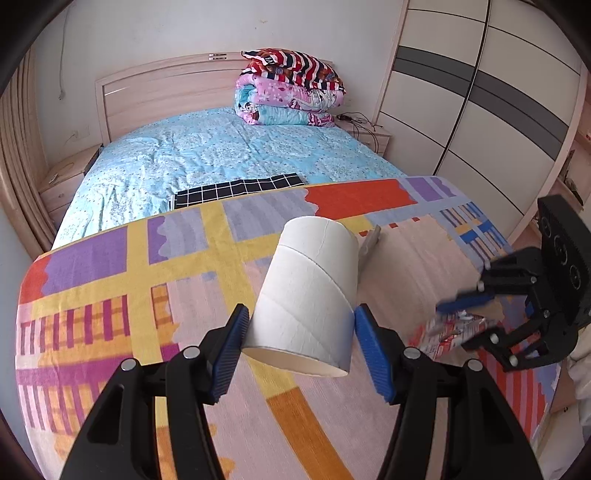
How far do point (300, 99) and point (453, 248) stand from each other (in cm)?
127.2

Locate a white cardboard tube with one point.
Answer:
[309,295]

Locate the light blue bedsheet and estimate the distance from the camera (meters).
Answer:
[222,159], 0.826 meters

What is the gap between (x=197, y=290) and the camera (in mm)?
172

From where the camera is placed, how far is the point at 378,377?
7.4 cm

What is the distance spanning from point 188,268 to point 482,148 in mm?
1883

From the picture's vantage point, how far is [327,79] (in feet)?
3.741

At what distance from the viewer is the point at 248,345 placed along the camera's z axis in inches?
3.79

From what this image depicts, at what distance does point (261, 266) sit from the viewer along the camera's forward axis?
19.9cm

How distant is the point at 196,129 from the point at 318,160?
29.36 inches

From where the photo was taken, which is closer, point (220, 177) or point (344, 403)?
point (344, 403)

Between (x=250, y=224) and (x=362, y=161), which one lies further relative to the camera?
(x=362, y=161)

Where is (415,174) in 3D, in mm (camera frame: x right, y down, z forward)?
(1021, -707, 1774)

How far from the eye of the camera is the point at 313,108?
3.973ft

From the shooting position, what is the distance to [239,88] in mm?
1187

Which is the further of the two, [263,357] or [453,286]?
[453,286]

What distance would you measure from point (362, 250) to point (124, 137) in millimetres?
1647

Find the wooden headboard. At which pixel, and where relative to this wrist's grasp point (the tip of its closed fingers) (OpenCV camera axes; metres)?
[163, 92], offset (-0.935, -1.111, 0.892)

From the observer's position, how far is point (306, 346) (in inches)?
3.61

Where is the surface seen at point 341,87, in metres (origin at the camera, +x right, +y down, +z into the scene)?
(0.265, -1.098, 1.197)
